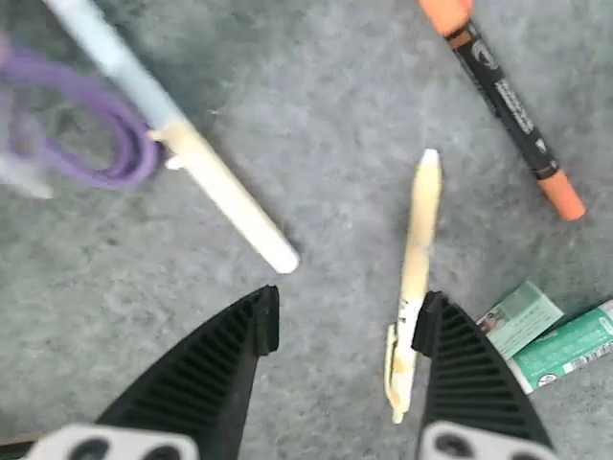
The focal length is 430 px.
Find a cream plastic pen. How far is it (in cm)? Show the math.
Location: (414, 279)
Edges: (401, 283), (428, 288)
Span in the image = sqrt((428 - 401)^2 + (288 - 283)^2) = 27 px
Real span: about 1.3 cm
Depth = focal length * real span / span in the image = 430 * 1.3 / 27 = 20.7 cm
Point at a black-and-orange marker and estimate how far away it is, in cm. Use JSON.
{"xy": [508, 97], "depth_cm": 18.0}
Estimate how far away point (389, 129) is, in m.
0.188
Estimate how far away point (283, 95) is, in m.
0.180
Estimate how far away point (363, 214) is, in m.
0.199
